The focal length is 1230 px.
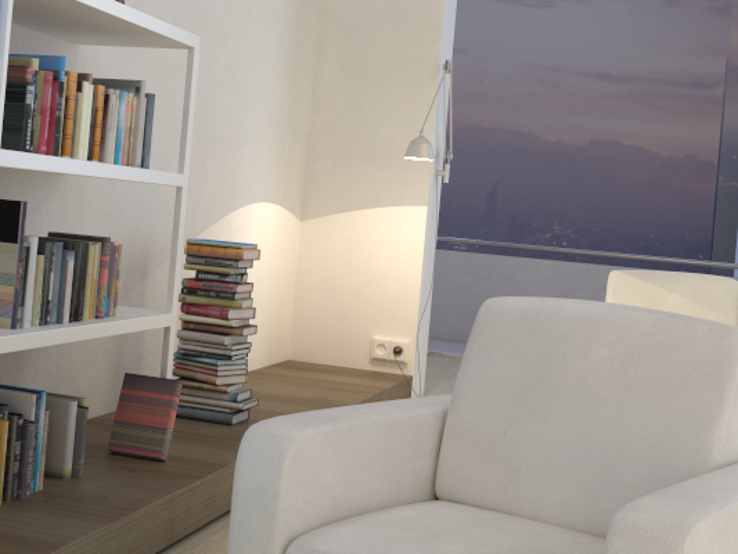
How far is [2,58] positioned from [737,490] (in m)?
1.63

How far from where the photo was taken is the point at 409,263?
6766 mm

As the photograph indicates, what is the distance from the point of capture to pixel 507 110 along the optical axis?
1433 centimetres

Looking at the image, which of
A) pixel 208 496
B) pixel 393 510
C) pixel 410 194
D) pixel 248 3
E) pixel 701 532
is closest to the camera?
pixel 701 532

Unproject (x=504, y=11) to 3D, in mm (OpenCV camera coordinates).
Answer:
(1558, -3056, 14209)

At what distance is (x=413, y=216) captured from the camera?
675cm

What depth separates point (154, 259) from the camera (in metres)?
4.98

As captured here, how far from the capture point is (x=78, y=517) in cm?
318

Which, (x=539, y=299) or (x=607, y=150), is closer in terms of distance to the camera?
(x=539, y=299)

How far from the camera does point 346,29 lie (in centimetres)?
681

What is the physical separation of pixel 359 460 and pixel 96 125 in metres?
1.42

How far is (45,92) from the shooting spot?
3202 millimetres

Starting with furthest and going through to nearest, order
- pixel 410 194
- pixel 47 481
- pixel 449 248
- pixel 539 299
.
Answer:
pixel 449 248 → pixel 410 194 → pixel 47 481 → pixel 539 299

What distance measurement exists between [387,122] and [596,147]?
28.1ft

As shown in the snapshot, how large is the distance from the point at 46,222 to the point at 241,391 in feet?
3.73

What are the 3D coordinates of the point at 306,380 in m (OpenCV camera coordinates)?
(-0.31, 0.51, 6.19)

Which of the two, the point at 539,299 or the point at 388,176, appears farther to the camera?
the point at 388,176

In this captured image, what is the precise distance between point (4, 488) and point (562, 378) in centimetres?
152

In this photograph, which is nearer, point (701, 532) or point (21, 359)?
point (701, 532)

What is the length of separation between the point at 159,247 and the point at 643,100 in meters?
11.1

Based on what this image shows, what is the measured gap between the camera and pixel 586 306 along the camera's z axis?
2.84 metres

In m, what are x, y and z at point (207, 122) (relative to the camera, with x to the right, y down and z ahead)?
(-0.72, -0.69, 5.39)

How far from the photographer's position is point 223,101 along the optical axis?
5559 millimetres
